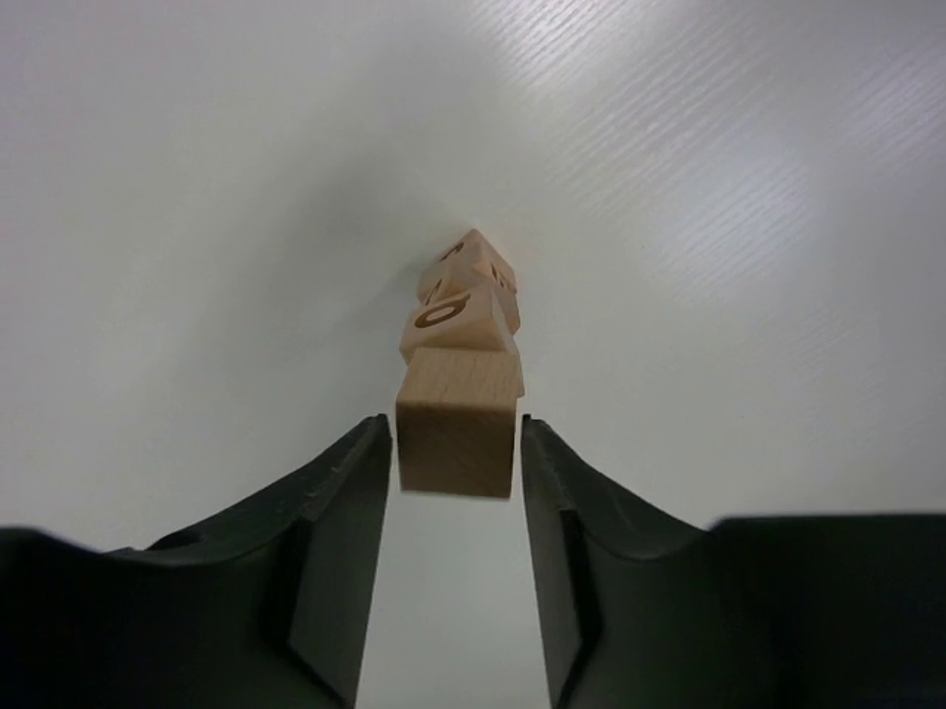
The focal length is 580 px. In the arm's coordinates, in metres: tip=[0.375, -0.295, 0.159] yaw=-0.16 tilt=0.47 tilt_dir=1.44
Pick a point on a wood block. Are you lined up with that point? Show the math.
Wood block: at (454, 406)
Going straight down, the gripper lands at: (452, 427)
Offset right in the image: about 0.001 m
Offset up in the image: about 0.010 m
Image right, in the arm's axes = (cos(yaw), sin(yaw)) = (cos(-0.16), sin(-0.16)) = (0.987, -0.159)
Image up, in the arm's axes = (-sin(yaw), cos(yaw)) = (0.159, 0.987)
Move = offset right * image right + offset up * image up = 0.001 * (0.987, -0.159) + 0.010 * (0.159, 0.987) = (0.003, 0.010) m
Goal = tip + move = (0.375, -0.295) + (0.003, 0.010) = (0.378, -0.285) m
Distance to move = sqrt(0.003^2 + 0.010^2) = 0.010 m
Lined up (within 0.02 m)? 0.010 < 0.02, so yes
